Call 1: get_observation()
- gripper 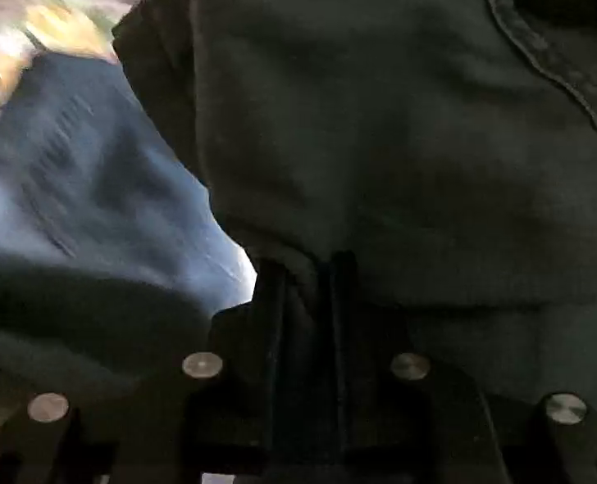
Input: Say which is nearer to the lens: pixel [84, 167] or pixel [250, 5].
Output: Pixel [250, 5]
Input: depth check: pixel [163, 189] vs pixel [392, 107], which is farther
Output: Pixel [163, 189]
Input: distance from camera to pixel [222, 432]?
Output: 7.4 cm
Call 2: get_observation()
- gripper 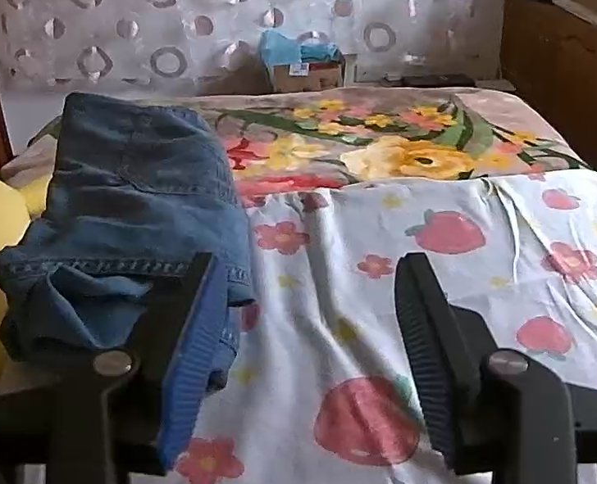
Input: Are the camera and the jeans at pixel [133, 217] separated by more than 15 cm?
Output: Yes
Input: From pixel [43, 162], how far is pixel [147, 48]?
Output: 104.5 cm
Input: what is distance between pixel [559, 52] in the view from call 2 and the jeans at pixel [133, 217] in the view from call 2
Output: 197.3 cm
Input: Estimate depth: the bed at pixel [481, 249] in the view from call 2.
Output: 47.9 cm
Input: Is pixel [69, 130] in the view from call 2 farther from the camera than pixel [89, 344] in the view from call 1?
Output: Yes
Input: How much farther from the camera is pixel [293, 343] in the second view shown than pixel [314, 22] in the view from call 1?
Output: 29.2 cm
